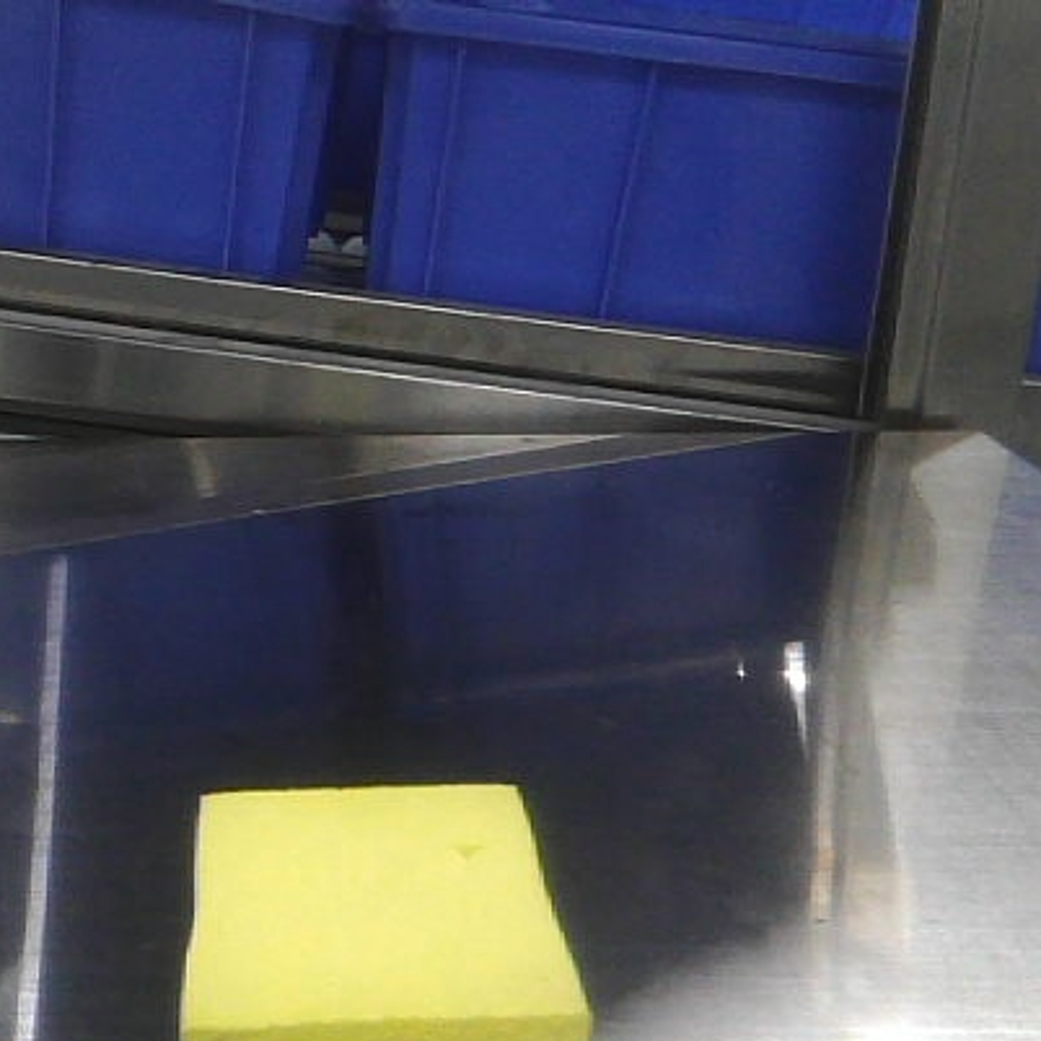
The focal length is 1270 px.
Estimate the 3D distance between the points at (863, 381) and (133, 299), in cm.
39.7
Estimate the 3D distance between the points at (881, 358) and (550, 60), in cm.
23.2
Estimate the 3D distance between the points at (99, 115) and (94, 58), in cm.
2.9
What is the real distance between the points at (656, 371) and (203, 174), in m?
0.269
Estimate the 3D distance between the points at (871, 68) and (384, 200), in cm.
26.2
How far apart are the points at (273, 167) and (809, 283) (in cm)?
30.4
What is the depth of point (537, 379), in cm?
69.5
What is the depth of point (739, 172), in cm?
68.6
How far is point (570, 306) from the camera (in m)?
0.715
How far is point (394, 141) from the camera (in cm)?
70.3
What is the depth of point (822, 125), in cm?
67.5
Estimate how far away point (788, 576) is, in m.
0.765
